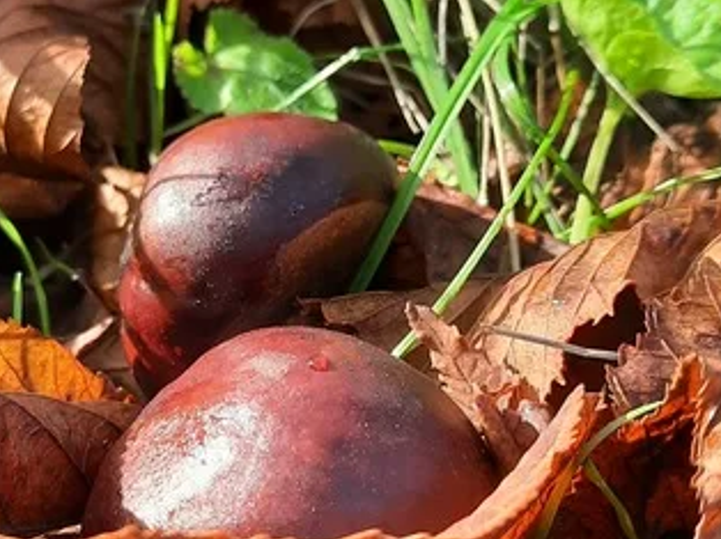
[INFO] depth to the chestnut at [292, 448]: 22.4 cm
